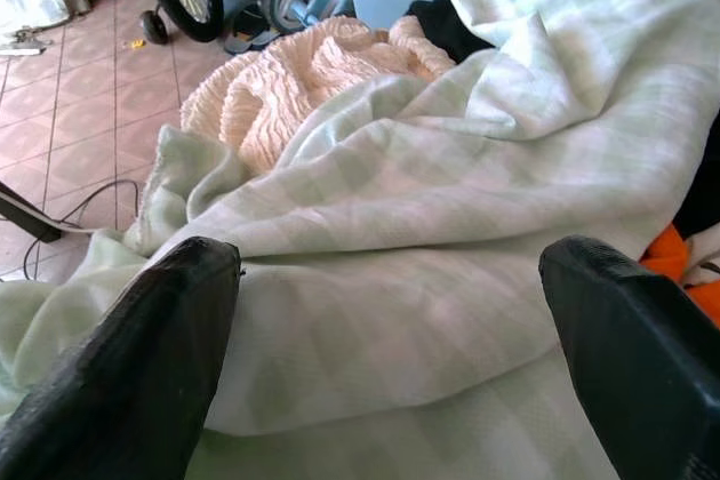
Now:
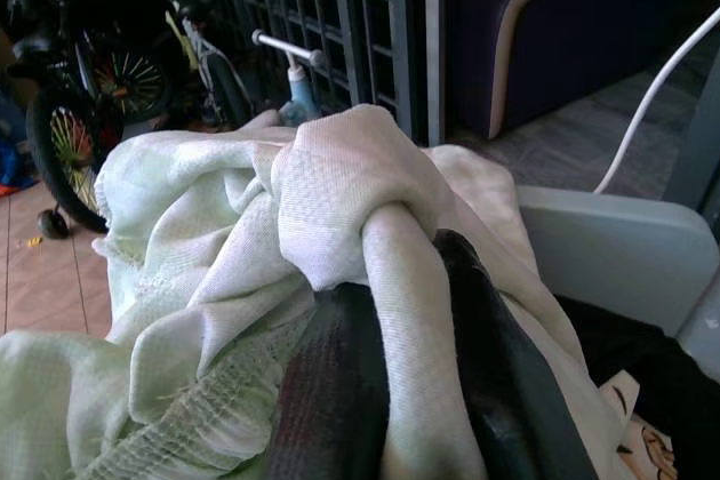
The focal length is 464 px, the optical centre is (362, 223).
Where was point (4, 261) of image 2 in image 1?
[112, 59]
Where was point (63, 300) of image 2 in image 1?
[163, 103]
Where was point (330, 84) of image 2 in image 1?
out of view
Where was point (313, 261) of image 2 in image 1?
moved
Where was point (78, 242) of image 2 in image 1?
[177, 50]
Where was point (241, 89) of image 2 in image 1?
out of view
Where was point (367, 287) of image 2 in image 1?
moved
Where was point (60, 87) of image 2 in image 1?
out of view
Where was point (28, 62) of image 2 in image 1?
out of view
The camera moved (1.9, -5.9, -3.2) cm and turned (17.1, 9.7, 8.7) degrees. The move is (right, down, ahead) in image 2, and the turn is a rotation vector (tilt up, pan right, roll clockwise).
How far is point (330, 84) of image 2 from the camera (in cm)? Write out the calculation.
Same point in image 1: out of view, so can't triangulate
Depth ~ 132.9 cm
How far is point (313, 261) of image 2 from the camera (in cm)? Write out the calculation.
Same point in image 1: it moved, so can't triangulate
Depth ~ 6.9 cm
